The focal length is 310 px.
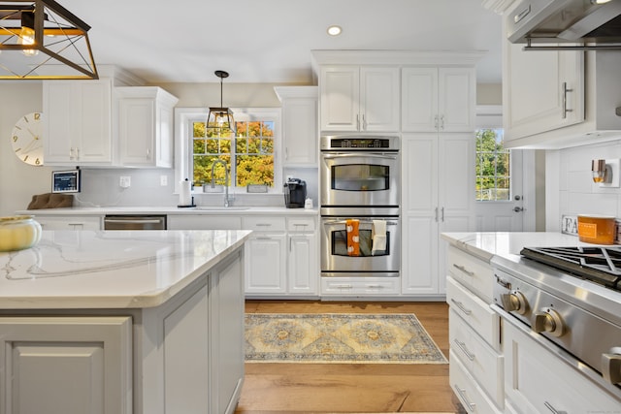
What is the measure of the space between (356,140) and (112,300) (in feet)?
9.13

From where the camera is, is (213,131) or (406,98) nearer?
(406,98)

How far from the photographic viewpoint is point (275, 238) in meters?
3.22

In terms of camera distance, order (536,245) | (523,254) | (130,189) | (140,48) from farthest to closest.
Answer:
(130,189) > (140,48) > (536,245) > (523,254)

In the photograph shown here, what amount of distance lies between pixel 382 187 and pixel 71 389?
287 cm

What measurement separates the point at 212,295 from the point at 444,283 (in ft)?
8.86

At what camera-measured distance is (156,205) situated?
3938mm

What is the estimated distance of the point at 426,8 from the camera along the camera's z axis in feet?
8.08

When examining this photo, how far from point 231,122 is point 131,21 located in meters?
1.24

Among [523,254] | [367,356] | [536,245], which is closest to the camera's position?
[523,254]

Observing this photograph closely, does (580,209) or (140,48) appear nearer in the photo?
(580,209)

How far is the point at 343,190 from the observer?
10.5 feet

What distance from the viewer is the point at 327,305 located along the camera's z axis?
10.3 ft

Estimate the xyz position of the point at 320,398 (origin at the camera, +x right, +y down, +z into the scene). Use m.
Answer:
(0.06, 1.08, 1.76)

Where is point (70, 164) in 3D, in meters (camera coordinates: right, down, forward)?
(-2.69, -0.48, 3.49)

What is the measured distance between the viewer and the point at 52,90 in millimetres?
3410

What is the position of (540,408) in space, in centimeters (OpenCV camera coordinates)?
(69, 61, 93)

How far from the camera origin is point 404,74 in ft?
10.5

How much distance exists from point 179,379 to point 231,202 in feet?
10.1

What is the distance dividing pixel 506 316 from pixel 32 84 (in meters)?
5.35

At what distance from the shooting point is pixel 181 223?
3.20m

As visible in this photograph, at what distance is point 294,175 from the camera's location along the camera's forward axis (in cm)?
385

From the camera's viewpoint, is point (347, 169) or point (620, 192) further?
point (347, 169)
